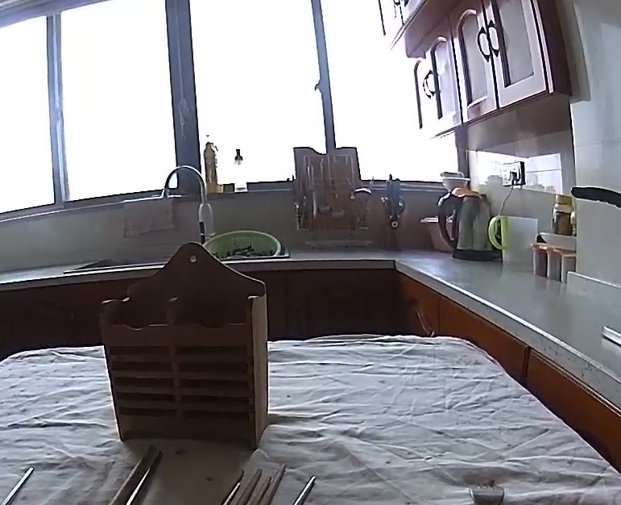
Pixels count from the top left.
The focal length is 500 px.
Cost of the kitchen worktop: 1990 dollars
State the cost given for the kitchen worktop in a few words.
1990 dollars
Based on this photo, what's the distance between the slatted brown wooden utensil holder seen at (x=184, y=354) and the point seen at (x=13, y=494)? Give it in cm. Roughly is fine. Reply in plain English.
That's roughly 20 cm.
From the surface at (x=80, y=326), how far is the surface at (x=374, y=431)? Give it in cm. Roughly is fine. Reply in plain English.
141 cm
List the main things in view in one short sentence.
A wooden utensil holder and some thin sticks are on a cloth-covered table, with a kettle, a basket, a faucet, cabinets and windows behind.
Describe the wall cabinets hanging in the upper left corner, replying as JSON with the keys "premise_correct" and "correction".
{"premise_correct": false, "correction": "The wall cabinets hang in the upper right, not the upper left."}
Work out how far the slatted brown wooden utensil holder seen at (x=184, y=354) is from the camera's viewpoint. Give it in cm. Roughly is fine. Reply in plain English.
Looks like 43 cm.
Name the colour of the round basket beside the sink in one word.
Green
